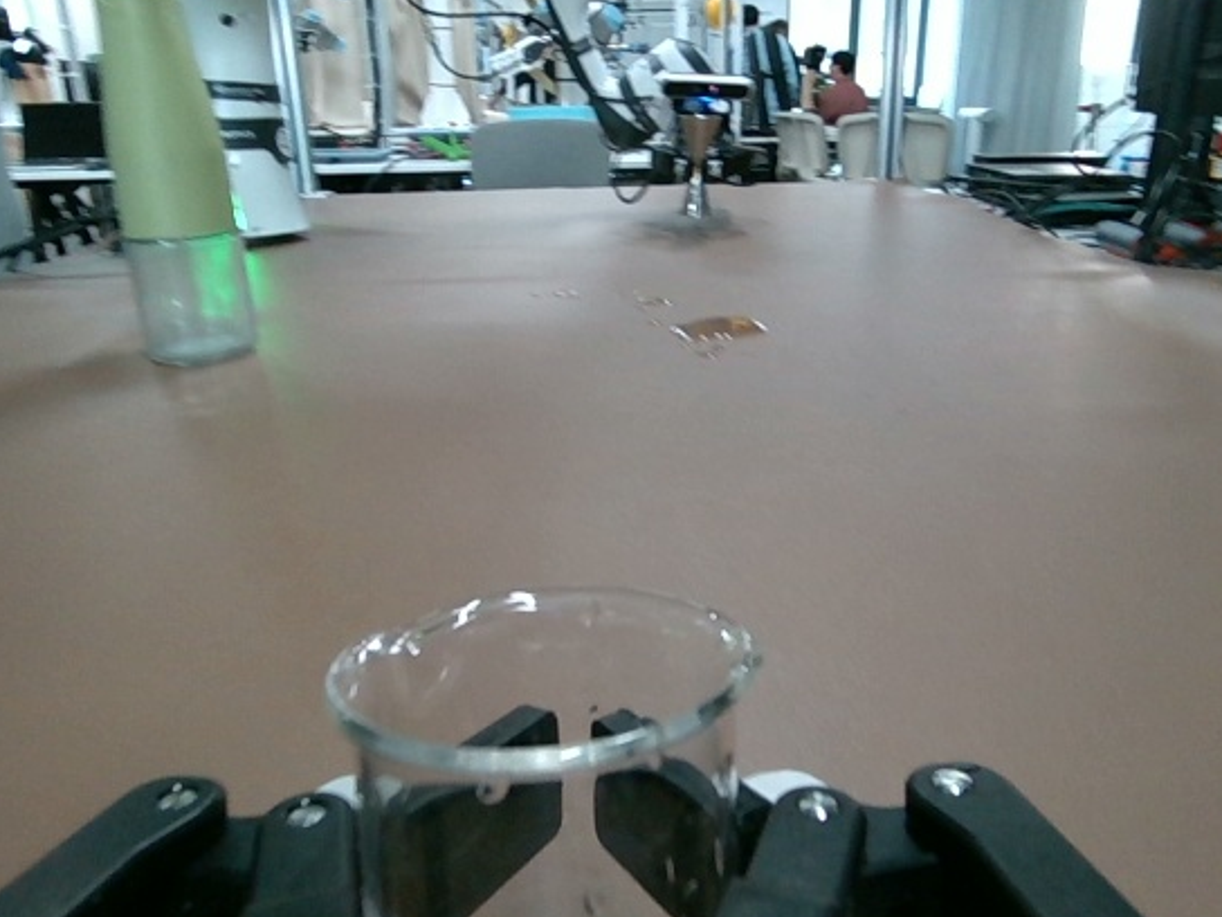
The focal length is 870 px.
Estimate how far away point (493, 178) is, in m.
2.664
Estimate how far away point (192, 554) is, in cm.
33.5
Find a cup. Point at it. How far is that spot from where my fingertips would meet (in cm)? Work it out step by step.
Where the fingertips would meet: at (581, 722), depth ≈ 16.4 cm
Cup: at (616, 772), depth ≈ 9.9 cm
Forward = object depth - fingertip depth = 9.9 - 16.4 = -6.5 cm
Right of the fingertips ≈ 0.8 cm
Down from the fingertips ≈ -1.8 cm
Distance = sqrt(forward^2 + right^2 + down^2) = sqrt((-6.5)^2 + 0.8^2 + (-1.8)^2) = 6.8 cm
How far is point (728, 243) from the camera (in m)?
1.046
